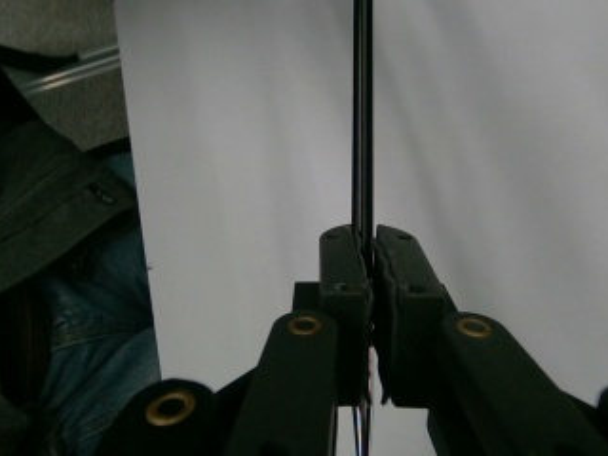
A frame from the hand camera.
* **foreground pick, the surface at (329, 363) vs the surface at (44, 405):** the surface at (329, 363)
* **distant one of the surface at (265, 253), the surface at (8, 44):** the surface at (8, 44)
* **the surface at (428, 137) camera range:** 21.2cm
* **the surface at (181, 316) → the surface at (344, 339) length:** 14.4cm
